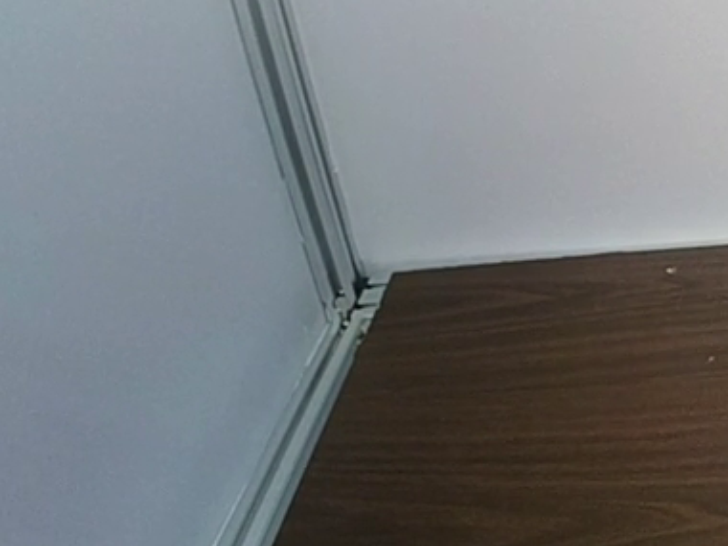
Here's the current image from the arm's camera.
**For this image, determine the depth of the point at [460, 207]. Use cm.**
The point at [460, 207] sits about 48.2 cm away.

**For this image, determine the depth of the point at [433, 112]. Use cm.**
The point at [433, 112] sits about 45.4 cm away.

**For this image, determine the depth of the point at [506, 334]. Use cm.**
The point at [506, 334] sits about 38.2 cm away.

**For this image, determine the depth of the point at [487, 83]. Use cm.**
The point at [487, 83] sits about 43.2 cm away.

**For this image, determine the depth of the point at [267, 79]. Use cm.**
The point at [267, 79] sits about 45.4 cm away.

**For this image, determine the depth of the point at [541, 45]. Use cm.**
The point at [541, 45] sits about 40.8 cm away.

